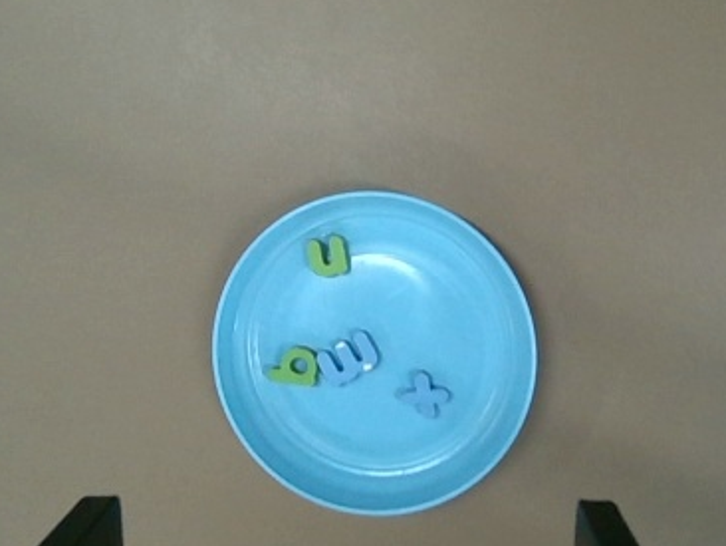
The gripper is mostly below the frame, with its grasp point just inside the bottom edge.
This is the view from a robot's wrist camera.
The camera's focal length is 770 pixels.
**Question:** How long is a straight line from the fingertips to the blue plate at pixel [387, 433]? In cm, please. Format: JSON
**Answer:** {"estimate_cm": 33.4}

